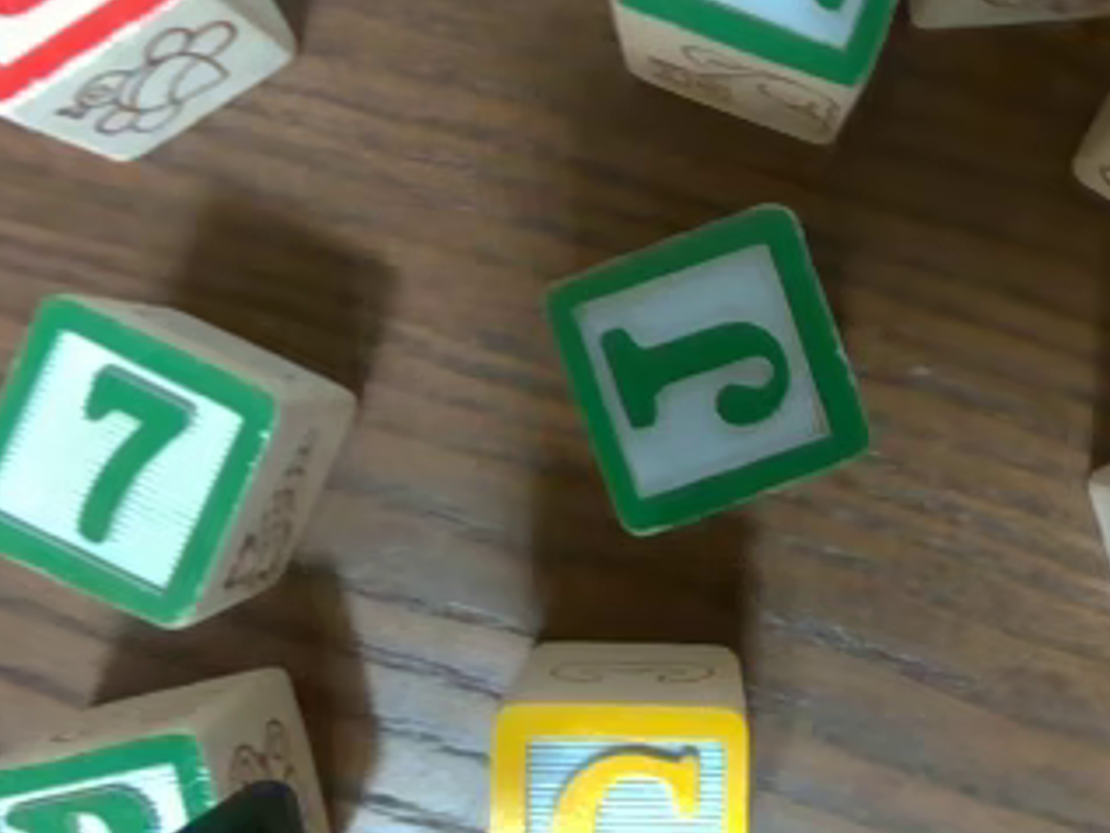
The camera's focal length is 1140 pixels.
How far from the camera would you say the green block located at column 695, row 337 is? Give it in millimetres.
125 mm.
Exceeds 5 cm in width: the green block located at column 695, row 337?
No.
